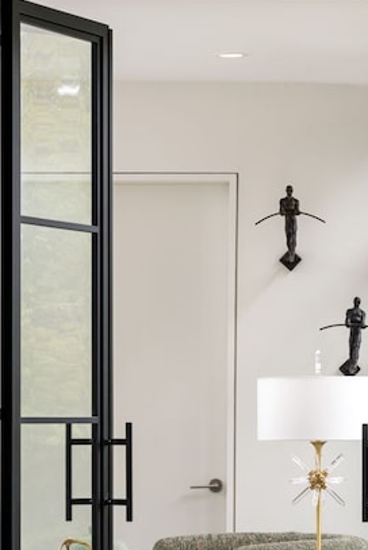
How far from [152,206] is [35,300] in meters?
2.44

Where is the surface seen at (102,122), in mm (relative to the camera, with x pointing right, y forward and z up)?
(-254, 4437, 474)

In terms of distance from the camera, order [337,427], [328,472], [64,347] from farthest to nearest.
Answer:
[328,472]
[337,427]
[64,347]

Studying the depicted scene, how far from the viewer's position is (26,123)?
13.9 feet

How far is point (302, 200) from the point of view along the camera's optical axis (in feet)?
21.3

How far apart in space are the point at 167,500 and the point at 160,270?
3.54 ft

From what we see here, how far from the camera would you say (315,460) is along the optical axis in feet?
20.4

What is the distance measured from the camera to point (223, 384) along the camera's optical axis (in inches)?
258

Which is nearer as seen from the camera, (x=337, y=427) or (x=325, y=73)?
(x=337, y=427)

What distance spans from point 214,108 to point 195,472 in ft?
5.56

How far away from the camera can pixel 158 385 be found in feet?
21.5

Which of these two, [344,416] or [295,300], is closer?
[344,416]

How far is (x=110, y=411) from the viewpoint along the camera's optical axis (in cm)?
434

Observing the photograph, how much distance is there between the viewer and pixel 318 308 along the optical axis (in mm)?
6468

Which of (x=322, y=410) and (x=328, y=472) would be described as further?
(x=328, y=472)

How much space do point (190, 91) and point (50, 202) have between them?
244 cm

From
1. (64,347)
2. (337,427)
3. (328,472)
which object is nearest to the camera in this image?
(64,347)

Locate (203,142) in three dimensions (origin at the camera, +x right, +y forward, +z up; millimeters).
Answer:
(93, 6559, 611)

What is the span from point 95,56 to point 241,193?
7.06 ft

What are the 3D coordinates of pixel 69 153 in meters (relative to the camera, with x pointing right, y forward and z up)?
(-0.35, 4.35, 0.37)

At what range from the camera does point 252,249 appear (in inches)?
256

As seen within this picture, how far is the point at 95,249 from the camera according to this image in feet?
14.4

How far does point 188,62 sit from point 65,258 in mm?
2153
